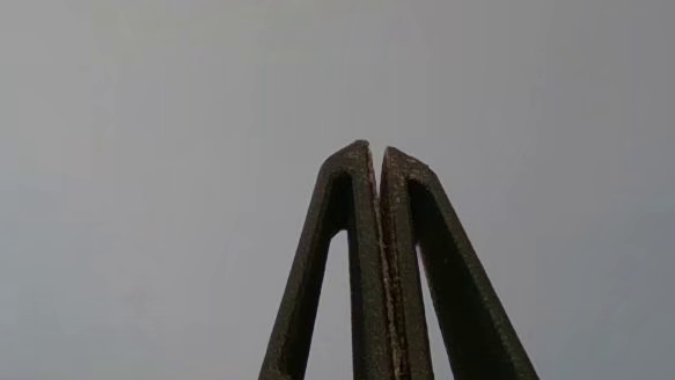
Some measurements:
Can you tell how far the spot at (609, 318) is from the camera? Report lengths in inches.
22.6 inches
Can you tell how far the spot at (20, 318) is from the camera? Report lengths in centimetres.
55.5 centimetres
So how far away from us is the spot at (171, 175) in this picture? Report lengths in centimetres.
47.5 centimetres
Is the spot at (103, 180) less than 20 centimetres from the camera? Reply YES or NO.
NO
